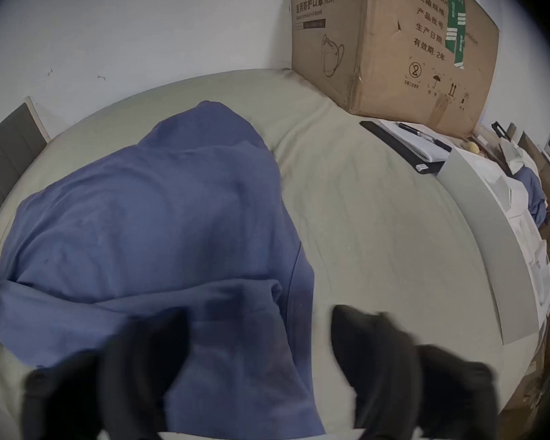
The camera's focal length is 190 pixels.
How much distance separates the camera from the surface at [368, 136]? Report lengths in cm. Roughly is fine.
About 29 centimeters.
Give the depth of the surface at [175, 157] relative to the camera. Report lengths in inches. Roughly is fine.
About 11 inches.
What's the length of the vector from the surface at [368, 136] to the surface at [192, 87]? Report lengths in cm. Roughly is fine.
About 58 centimeters.
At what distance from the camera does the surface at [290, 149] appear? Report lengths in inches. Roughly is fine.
About 10 inches.
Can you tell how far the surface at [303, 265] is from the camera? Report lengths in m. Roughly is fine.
About 0.17 meters.
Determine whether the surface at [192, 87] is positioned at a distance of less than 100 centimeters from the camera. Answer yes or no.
Yes.
